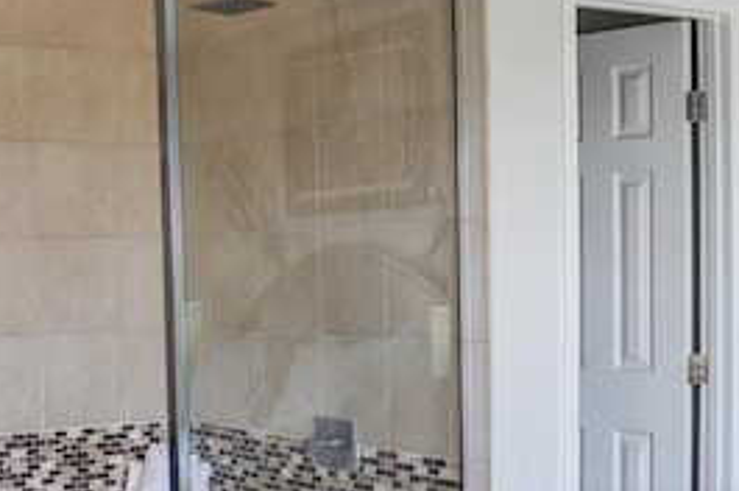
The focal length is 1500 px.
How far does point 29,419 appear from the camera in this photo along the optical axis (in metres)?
4.28

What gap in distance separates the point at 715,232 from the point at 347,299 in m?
1.12

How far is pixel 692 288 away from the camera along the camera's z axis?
4281 mm

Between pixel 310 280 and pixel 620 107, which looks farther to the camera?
pixel 620 107

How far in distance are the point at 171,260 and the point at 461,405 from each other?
83 centimetres

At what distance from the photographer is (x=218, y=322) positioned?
3438 mm

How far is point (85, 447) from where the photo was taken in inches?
165

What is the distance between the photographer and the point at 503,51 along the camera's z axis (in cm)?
369

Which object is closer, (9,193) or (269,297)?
(269,297)

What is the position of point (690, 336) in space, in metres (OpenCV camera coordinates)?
(0.88, 0.25, 4.29)

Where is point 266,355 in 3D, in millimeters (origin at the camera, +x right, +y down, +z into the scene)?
(-244, 261, 3562)

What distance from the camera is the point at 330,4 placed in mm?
3667

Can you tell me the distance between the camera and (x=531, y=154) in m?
3.74

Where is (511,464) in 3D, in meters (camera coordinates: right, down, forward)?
(0.34, 0.53, 3.68)

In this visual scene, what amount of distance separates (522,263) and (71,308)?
1358 millimetres

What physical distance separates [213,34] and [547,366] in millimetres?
1148

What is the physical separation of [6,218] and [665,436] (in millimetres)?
1969

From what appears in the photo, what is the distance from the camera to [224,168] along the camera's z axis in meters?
3.48

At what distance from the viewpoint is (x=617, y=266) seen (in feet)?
14.7

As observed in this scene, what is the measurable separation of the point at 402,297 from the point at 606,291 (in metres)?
1.01

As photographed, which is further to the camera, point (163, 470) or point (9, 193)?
point (9, 193)
